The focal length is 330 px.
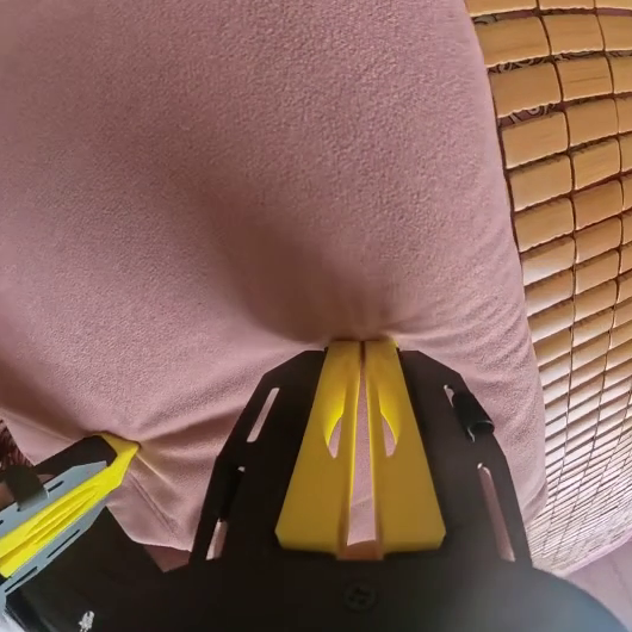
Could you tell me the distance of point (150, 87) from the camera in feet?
0.274

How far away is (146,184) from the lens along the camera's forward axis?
10.4 cm

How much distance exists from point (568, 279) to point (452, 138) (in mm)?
153

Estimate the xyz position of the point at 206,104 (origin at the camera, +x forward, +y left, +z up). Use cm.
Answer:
(8.8, 3.4, 6.3)

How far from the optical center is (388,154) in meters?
0.096

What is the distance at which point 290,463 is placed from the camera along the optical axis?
7.2 cm

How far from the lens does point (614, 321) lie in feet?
0.654

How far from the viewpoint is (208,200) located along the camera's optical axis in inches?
4.24

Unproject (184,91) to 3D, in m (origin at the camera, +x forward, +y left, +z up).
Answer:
(0.085, 0.042, 0.067)

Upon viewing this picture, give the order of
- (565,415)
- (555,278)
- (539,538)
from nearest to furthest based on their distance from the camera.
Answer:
(555,278)
(565,415)
(539,538)

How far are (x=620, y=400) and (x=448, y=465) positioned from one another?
1.117 ft

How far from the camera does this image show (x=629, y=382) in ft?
0.771

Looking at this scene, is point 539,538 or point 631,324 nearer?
point 631,324

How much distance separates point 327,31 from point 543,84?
0.124m

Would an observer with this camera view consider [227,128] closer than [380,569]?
No

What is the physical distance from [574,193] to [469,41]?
0.129 meters

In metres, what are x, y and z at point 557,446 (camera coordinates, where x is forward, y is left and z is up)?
(0.268, -0.246, -0.134)

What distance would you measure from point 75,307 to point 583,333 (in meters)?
0.323

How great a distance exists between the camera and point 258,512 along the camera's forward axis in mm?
62

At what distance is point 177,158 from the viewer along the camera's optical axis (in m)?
0.098

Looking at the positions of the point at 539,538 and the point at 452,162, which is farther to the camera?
the point at 539,538

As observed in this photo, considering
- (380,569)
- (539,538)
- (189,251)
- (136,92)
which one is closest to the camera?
(380,569)

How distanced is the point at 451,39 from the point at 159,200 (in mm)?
108
